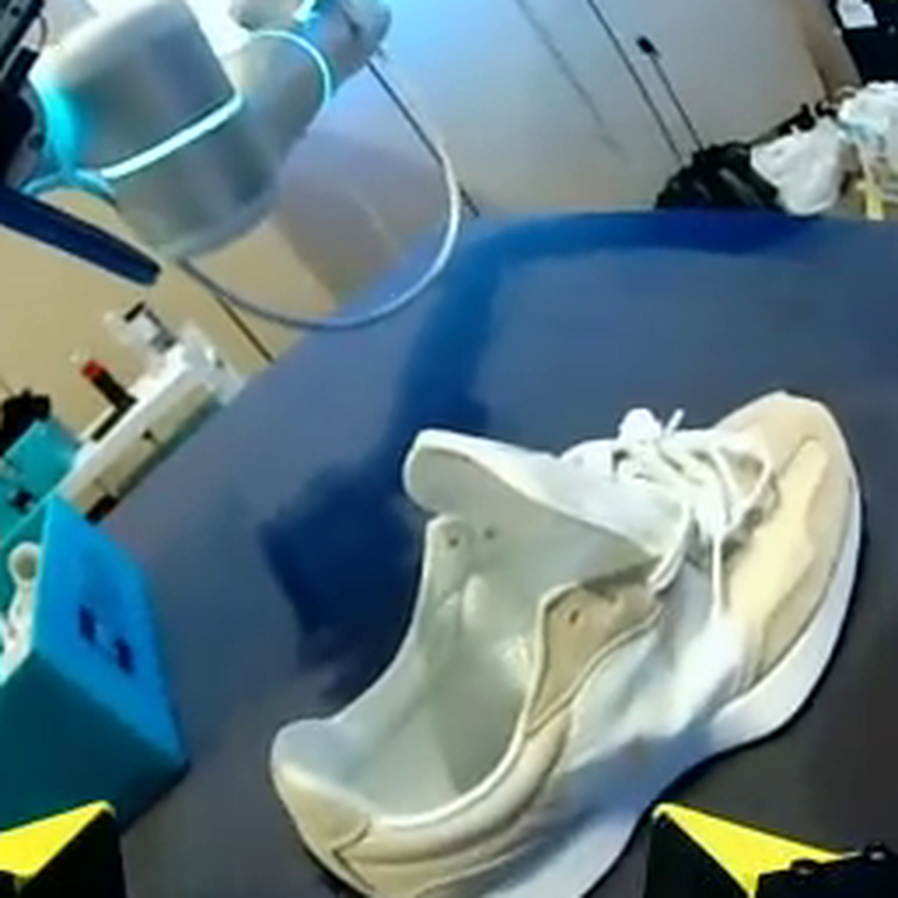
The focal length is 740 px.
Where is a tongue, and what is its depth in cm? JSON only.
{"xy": [501, 469], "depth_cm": 20.8}
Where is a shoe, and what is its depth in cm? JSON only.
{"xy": [641, 592], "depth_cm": 22.9}
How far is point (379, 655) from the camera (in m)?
0.446
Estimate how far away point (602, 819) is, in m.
0.255
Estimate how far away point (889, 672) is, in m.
0.241
